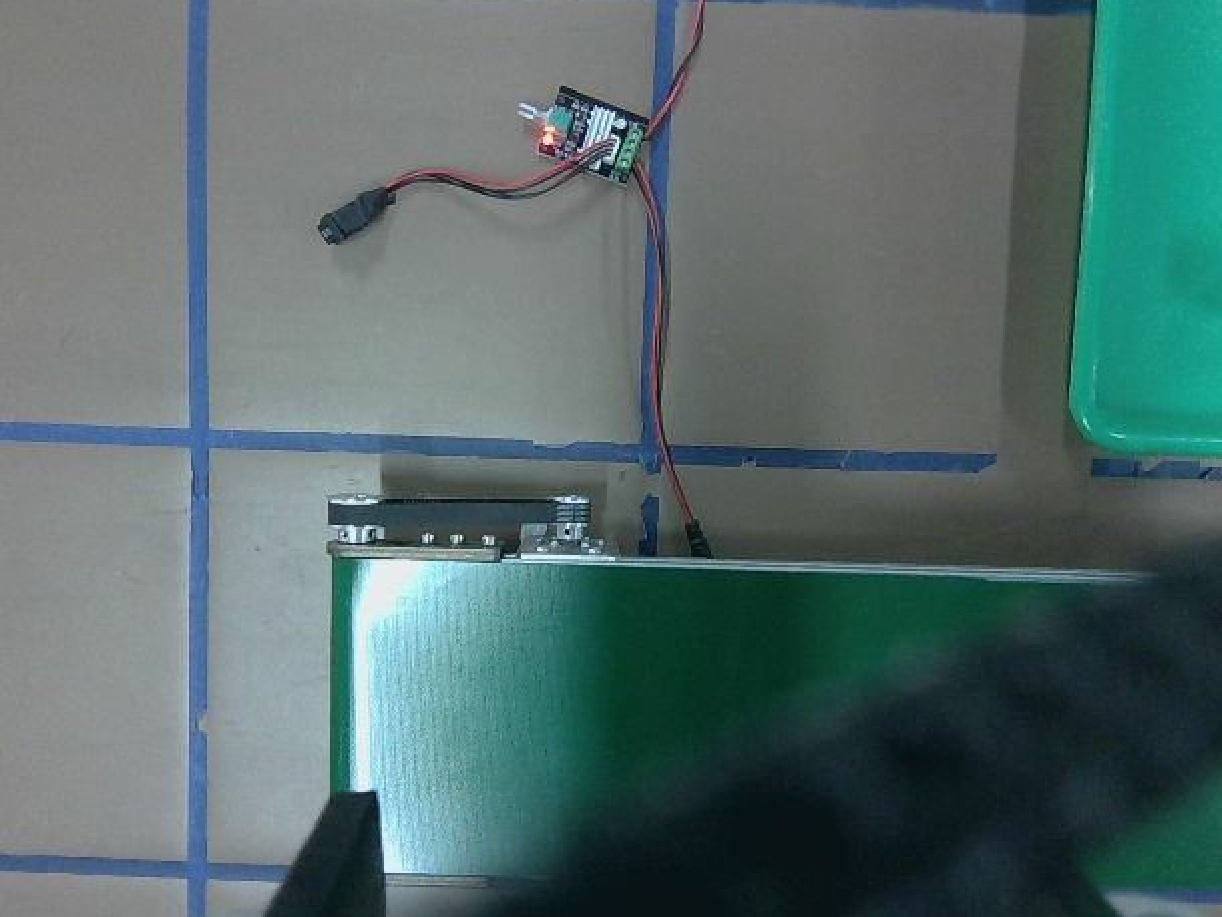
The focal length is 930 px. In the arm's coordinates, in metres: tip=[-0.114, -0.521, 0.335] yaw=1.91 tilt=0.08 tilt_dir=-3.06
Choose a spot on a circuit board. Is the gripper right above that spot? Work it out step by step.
Circuit board: pixel (581, 119)
Going straight down, the gripper lands at: (605, 576)
Gap right in the image: about -0.007 m
Gap up in the image: about 0.227 m
Image right, in the arm's axes = (cos(yaw), sin(yaw)) = (cos(1.91), sin(1.91)) = (-0.333, 0.943)
Image up, in the arm's axes = (-sin(yaw), cos(yaw)) = (-0.943, -0.333)
Move = gap right * image right + gap up * image up = -0.007 * (-0.333, 0.943) + 0.227 * (-0.943, -0.333) = (-0.212, -0.082) m
New position = tip + move = (-0.114, -0.521) + (-0.212, -0.082) = (-0.326, -0.603) m
Length of the move = sqrt((-0.212)^2 + (-0.082)^2) = 0.227 m
Lined up (within 0.02 m)? 0.227 >= 0.02, so no
